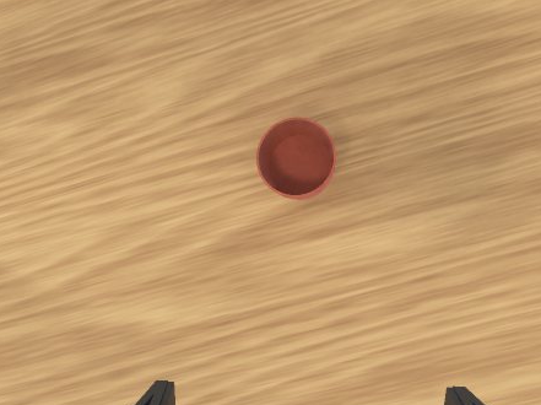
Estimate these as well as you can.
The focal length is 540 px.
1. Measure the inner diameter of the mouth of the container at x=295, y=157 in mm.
47 mm
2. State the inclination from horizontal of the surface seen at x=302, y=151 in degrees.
0 degrees
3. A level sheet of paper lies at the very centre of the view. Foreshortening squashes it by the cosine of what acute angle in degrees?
10 degrees
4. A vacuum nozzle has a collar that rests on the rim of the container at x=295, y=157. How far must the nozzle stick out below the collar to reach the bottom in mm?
33 mm
